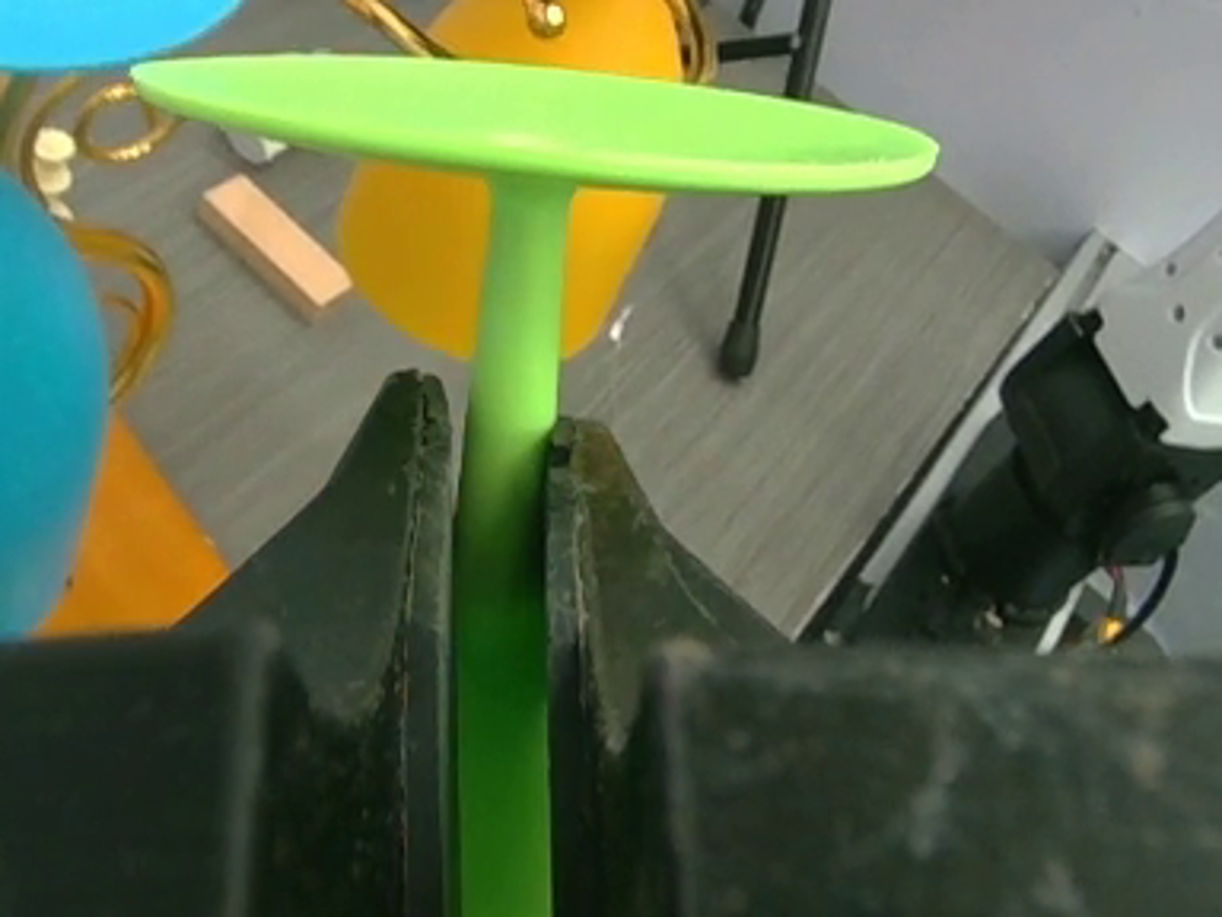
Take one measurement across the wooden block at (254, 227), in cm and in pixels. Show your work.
Real span: about 7.6 cm
Opposite edges: (212, 187), (333, 301)
Span in the image = sqrt((333 - 212)^2 + (301 - 187)^2) = 166 px
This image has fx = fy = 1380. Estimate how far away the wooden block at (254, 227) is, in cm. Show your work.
Distance = focal length * real span / span in the image = 1380 * 7.6 / 166 = 63.2 cm
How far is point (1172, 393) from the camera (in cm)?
51.0
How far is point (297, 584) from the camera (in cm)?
9.2
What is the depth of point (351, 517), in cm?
10.5
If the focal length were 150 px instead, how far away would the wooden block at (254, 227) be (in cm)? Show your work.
Distance = focal length * real span / span in the image = 150 * 7.6 / 166 = 6.9 cm
